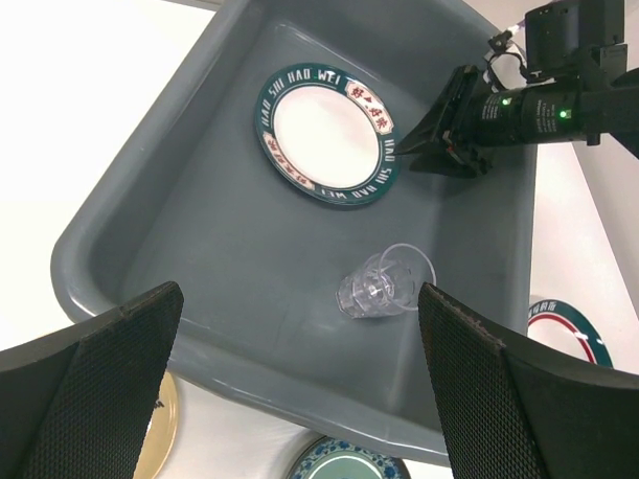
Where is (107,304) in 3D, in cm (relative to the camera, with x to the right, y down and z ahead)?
(-12.7, 3.9, 24.2)

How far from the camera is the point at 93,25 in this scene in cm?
45.2

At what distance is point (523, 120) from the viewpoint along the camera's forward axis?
1.290ft

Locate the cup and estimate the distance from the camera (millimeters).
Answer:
(385, 282), 405 millimeters

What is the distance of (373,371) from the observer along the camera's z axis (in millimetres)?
452

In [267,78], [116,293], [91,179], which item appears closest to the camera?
[116,293]

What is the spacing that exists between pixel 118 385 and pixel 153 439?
0.292m

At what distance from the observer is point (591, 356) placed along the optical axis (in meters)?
0.600

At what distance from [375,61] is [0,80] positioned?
1.452 feet

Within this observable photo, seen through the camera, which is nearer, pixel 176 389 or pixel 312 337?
pixel 176 389

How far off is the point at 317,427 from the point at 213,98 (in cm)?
31.3

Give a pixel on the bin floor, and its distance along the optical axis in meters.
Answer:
[220,229], 0.431 meters

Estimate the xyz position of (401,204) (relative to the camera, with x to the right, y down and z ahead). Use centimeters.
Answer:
(10.8, -4.7, 55.0)

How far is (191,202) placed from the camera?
426 millimetres

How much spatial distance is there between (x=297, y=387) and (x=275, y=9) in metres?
0.470

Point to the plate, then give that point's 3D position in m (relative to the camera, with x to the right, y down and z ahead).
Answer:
[326,134], at (0.009, -0.134, 0.526)

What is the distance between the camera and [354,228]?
505mm

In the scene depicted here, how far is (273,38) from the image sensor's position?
1.770ft

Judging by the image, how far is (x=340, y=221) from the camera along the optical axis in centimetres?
49.9

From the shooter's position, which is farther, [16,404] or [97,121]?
[97,121]
